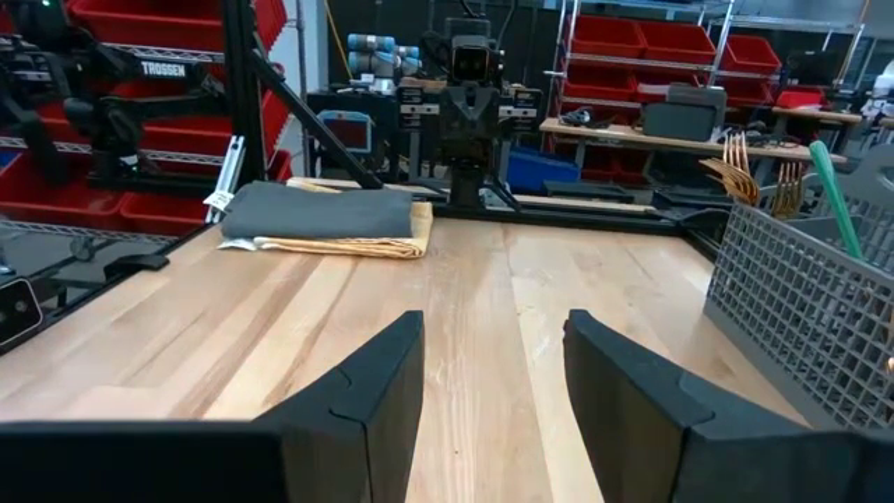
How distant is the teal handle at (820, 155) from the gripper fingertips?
The teal handle at (820, 155) is 380 mm away.
